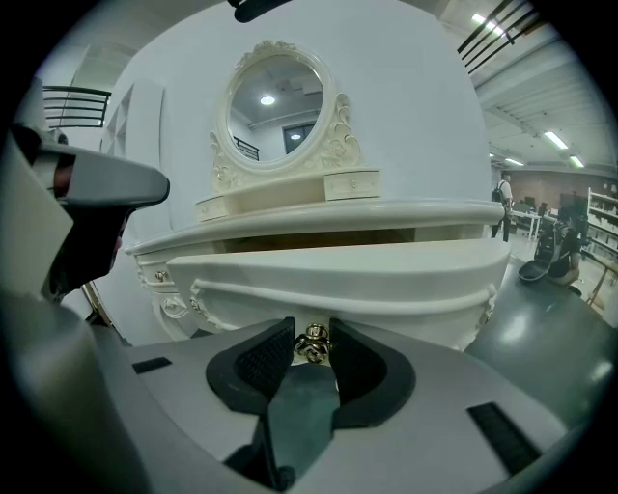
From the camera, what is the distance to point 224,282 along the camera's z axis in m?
0.112

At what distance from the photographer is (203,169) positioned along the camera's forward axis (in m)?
0.576

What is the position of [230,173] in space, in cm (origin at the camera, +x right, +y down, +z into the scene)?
(-35.1, -32.2, 54.1)

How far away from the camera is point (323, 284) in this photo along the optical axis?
95 mm

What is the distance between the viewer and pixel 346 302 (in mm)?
94

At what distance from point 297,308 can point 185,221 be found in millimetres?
970

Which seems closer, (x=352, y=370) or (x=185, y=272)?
(x=352, y=370)

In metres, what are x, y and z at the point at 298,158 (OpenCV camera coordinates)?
(-0.046, -0.325, 0.481)

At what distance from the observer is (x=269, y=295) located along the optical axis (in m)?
0.104

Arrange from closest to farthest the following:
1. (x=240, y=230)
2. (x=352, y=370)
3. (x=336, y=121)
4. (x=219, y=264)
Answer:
(x=352, y=370) < (x=219, y=264) < (x=240, y=230) < (x=336, y=121)

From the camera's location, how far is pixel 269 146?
3651mm

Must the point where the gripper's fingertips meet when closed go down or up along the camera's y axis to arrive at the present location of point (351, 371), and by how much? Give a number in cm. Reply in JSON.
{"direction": "down", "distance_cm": 2.3}

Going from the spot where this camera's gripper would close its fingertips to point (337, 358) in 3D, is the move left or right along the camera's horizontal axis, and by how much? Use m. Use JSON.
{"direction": "right", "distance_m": 0.025}

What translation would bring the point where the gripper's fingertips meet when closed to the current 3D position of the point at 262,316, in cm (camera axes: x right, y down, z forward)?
(-3.5, 0.6, 0.7)

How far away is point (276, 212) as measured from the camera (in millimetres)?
162

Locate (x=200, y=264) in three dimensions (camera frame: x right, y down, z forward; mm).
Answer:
(-102, 16, 114)

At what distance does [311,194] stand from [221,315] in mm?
450

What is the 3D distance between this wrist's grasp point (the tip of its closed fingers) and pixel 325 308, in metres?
0.022

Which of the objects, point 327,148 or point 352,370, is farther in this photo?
point 327,148

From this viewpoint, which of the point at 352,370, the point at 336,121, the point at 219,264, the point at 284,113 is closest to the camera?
the point at 352,370

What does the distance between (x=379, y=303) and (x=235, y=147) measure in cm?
73.9

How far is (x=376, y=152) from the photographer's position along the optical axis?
44.6cm

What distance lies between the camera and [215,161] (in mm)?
531

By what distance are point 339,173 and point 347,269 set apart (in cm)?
37.5

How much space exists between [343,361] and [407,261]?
78 millimetres

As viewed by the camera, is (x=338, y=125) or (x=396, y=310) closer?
(x=396, y=310)

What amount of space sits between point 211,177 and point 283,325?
2.433 feet
